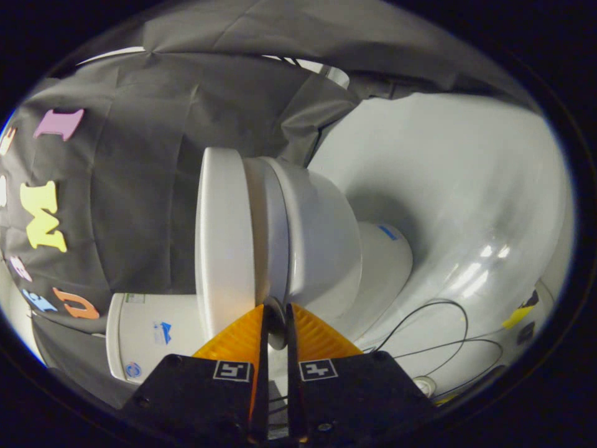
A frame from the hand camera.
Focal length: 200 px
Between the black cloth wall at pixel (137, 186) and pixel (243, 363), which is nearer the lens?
pixel (243, 363)
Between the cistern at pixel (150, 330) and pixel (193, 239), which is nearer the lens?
cistern at pixel (150, 330)
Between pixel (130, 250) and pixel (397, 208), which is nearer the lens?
pixel (397, 208)
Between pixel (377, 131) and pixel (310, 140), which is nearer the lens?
pixel (377, 131)
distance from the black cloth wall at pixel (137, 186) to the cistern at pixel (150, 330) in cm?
67.3
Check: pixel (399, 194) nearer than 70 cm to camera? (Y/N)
Y
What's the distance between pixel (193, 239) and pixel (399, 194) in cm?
94.6
